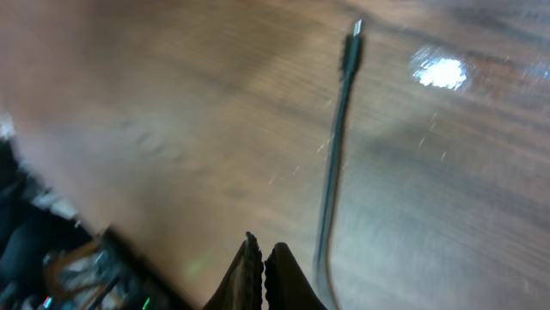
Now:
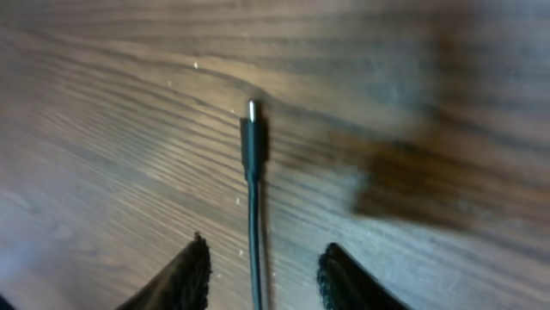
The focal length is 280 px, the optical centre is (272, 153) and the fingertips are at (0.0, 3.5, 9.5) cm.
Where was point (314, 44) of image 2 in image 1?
out of view
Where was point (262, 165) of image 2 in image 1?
[356, 69]
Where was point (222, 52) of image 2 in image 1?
out of view
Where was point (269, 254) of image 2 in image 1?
[344, 149]
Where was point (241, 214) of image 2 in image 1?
[325, 118]
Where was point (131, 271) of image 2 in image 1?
[213, 173]
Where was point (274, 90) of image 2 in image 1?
[380, 12]
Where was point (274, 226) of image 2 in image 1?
[354, 124]
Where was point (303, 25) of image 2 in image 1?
out of view
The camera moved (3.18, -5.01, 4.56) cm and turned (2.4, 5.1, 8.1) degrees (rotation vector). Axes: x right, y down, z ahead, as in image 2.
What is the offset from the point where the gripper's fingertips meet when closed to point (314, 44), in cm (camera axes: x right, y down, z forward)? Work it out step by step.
In image 1: out of view, so can't triangulate
Depth ≈ 9.6 cm
Right of the camera = (x − centre x) × depth / focal length = (314 − 272) × 9.6 / 280 = 1.4 cm
Down from the camera = (y − centre y) × depth / focal length = (44 − 153) × 9.6 / 280 = -3.7 cm
Offset = (right, down, depth) − fingertips = (1.4, -3.7, 9.6) − (0.0, 3.5, 9.5) = (1.4, -7.2, 0.1) cm
Between the fingers? no
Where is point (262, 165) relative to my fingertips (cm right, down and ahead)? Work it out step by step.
In image 1: (356, 69)
Lens distortion: small
Corrected for the turn = (356, 69) rotated by (-2.4, -5.1, -8.1) degrees = (317, 74)
Shift in y = 74 − 165 = -91 px
Pixels from centre = 74 − 153 = -79 px
Depth = (focal length × move down − pixels from centre × move ahead) / shift = (280 × (-5.01) − (-79) × 4.56) / (-91) = (-1402.8 − (-360.24)) / (-91) = -1042.56 / (-91) = 11.5 cm
Right of the camera = (x − centre x) × depth / focal length = (262 − 272) × 11.5 / 280 = -0.4 cm
Down from the camera = (y − centre y) × depth / focal length = (165 − 153) × 11.5 / 280 = 0.5 cm
Offset = (right, down, depth) − fingertips = (-0.4, 0.5, 11.5) − (0.0, 3.5, 9.5) = (-0.4, -3.0, 2.0) cm
Between the fingers? no
